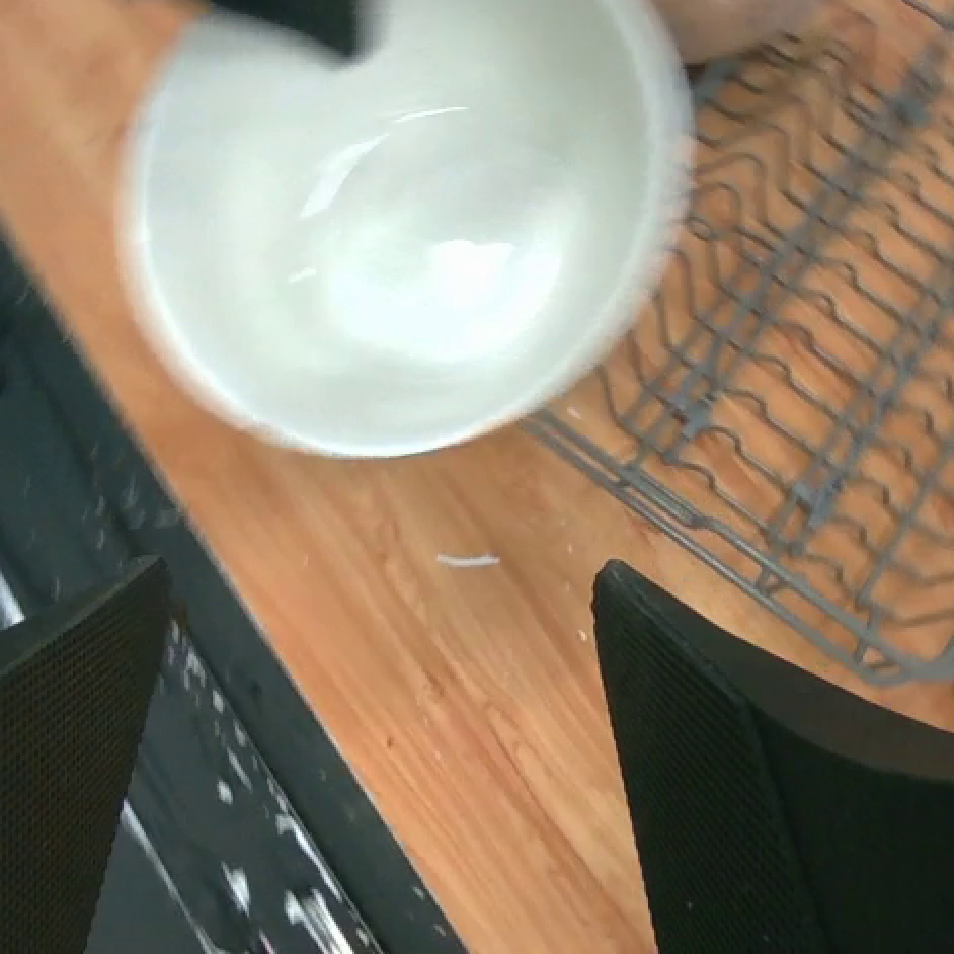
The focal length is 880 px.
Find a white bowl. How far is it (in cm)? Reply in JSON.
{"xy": [400, 213], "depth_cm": 29.5}
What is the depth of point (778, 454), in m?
0.501
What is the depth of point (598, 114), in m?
0.249
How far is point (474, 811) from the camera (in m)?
0.427
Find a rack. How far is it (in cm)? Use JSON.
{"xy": [853, 408], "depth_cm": 51.1}
